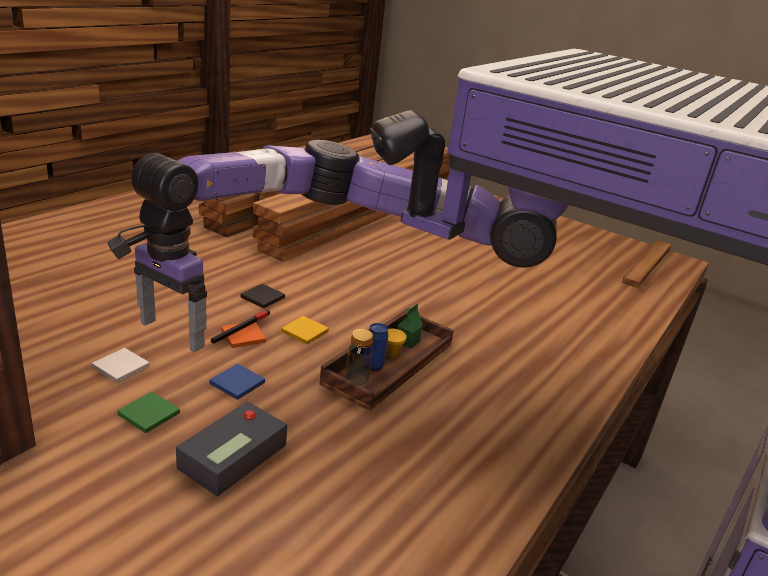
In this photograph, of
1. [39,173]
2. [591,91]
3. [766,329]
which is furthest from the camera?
[766,329]

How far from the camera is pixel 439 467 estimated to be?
1.245m

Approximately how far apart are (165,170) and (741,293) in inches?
148.22

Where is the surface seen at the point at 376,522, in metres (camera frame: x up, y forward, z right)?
(-0.382, 1.112, -0.012)

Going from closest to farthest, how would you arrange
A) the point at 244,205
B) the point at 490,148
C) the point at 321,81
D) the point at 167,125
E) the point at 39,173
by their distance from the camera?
the point at 490,148 → the point at 244,205 → the point at 39,173 → the point at 167,125 → the point at 321,81

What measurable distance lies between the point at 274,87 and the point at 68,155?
1301mm

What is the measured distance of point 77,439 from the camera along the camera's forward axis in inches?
47.32

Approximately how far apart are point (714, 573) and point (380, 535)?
596 mm

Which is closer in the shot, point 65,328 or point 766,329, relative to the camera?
point 65,328

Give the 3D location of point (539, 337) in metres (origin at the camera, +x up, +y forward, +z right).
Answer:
(-0.124, 1.704, 0.388)

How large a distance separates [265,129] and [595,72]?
3099mm

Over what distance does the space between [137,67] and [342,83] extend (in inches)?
60.88

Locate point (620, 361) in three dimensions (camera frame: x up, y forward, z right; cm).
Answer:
(-17.7, 164.7, 57.1)

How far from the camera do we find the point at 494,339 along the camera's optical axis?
1.671 meters

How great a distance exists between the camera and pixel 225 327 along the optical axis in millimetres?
1557

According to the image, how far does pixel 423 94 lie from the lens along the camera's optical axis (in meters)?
4.633

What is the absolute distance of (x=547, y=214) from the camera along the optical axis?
1196mm

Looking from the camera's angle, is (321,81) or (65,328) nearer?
(65,328)

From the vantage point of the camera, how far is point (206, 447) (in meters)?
1.150

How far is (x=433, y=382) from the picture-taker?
4.855 ft

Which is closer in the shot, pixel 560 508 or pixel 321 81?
pixel 560 508

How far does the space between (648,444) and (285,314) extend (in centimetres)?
171.2

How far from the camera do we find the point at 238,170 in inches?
43.39
